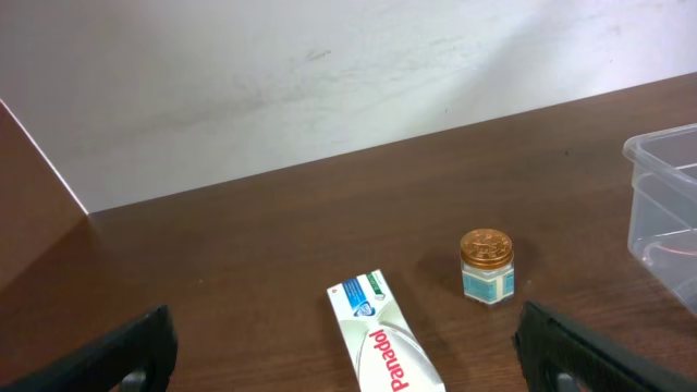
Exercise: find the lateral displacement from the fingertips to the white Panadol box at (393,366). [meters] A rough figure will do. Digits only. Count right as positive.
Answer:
+0.03
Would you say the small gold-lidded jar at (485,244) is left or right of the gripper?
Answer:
right
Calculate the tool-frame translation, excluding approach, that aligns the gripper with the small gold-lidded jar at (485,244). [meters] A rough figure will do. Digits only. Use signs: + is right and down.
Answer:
(+0.11, +0.08)
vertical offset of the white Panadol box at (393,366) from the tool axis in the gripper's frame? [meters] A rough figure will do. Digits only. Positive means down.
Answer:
+0.13
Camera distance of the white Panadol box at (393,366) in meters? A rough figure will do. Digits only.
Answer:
0.23
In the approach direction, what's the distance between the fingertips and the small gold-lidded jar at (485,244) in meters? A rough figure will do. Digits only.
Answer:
0.16
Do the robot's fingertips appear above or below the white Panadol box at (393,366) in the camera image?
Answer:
above
